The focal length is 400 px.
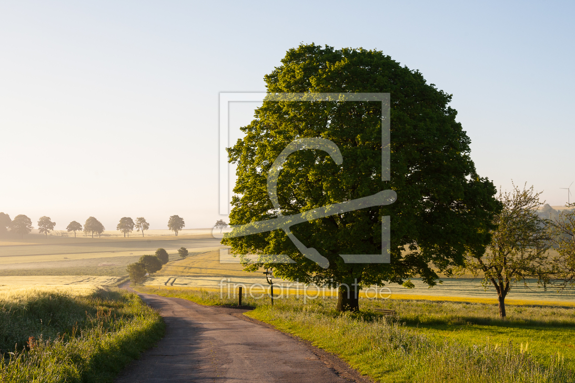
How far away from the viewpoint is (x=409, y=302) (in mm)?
41305

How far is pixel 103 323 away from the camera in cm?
2023

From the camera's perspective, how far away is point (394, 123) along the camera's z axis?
20.2 m

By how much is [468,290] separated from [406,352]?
183 ft

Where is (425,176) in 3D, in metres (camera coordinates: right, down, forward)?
(7.31, -0.81, 21.05)

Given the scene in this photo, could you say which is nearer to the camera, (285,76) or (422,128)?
(422,128)

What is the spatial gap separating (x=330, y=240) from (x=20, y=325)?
51.3ft

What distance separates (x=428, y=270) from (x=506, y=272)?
11610 mm

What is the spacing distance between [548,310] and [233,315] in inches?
1069

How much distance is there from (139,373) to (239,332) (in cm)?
869

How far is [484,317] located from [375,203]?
13597 mm

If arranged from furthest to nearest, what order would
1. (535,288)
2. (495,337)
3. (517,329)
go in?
1. (535,288)
2. (517,329)
3. (495,337)

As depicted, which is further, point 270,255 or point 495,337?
point 270,255

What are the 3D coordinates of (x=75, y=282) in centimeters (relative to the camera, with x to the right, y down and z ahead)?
(-4111, 1770, 7989)

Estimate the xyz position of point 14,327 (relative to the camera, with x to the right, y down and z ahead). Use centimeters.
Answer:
(-1256, 627, 1907)

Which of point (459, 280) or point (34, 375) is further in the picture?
point (459, 280)

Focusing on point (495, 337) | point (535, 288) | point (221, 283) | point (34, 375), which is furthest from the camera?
point (221, 283)

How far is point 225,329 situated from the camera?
21.7 m

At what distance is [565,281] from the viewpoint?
28770mm

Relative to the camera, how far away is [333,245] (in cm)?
2171

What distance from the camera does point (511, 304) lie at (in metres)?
44.3

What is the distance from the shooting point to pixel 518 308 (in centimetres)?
3758

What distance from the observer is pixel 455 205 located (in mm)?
22165
